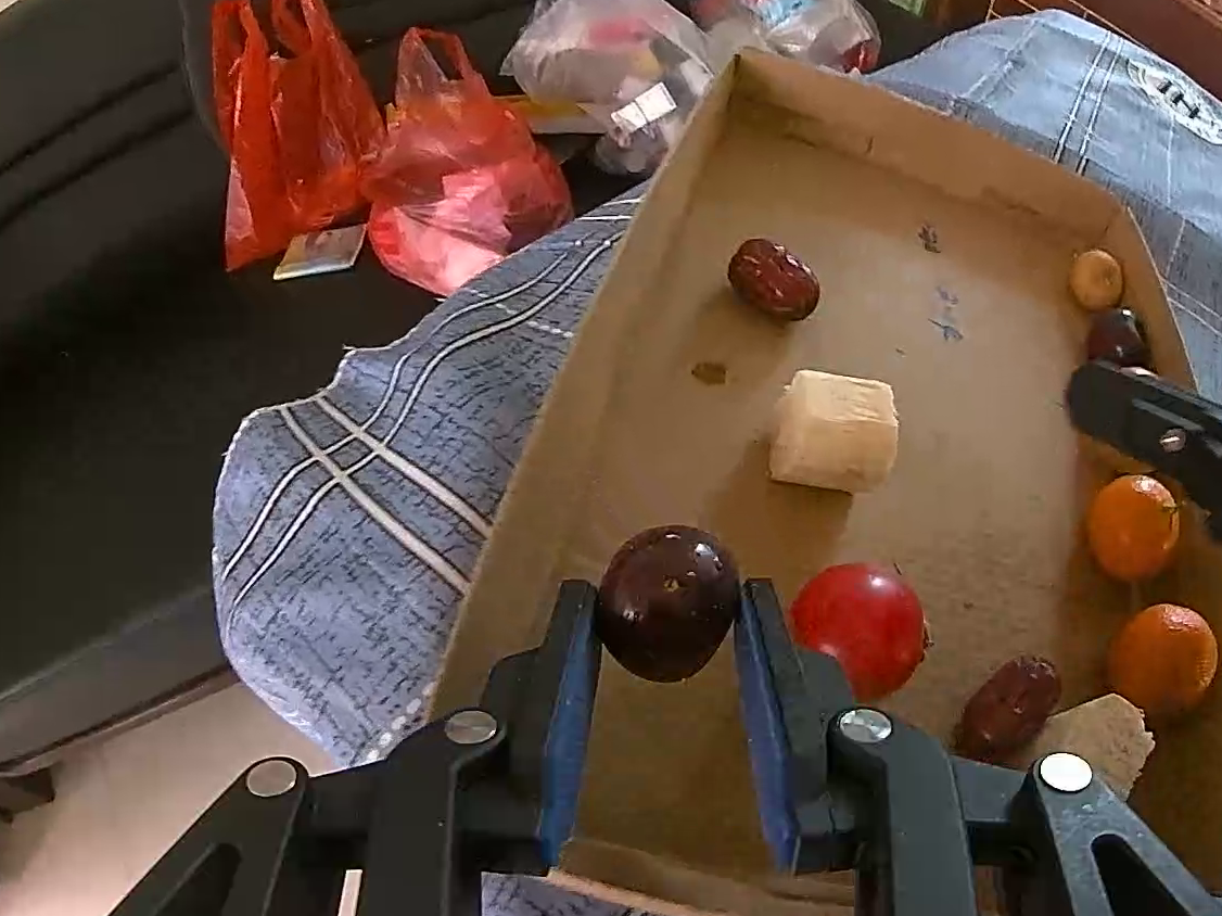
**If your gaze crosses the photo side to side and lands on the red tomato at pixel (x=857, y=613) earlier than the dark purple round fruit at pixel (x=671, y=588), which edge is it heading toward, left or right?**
left

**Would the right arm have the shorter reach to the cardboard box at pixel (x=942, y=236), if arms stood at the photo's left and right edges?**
yes

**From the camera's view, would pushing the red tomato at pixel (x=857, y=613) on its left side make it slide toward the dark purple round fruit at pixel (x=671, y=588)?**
no

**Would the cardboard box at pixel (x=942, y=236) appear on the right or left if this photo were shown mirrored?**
left

